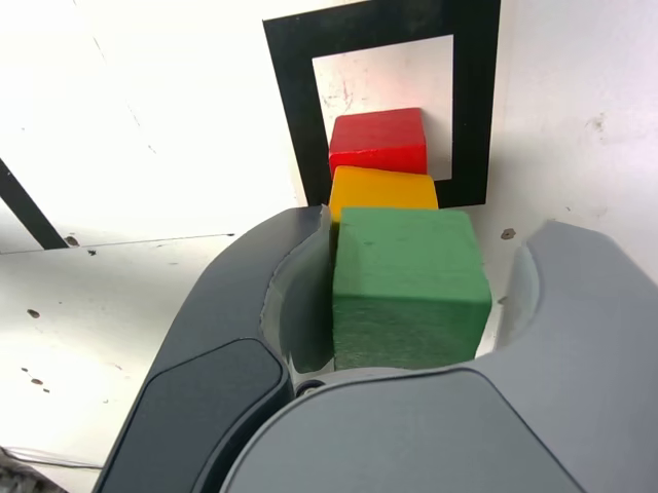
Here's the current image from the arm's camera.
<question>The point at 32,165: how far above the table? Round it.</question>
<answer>0.00 m</answer>
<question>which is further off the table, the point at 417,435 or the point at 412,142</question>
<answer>the point at 417,435</answer>
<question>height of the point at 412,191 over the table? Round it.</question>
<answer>0.05 m</answer>
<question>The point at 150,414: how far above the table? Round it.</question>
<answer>0.16 m</answer>
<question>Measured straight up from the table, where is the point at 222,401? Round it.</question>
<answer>0.16 m</answer>
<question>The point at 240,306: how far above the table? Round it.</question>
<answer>0.14 m</answer>
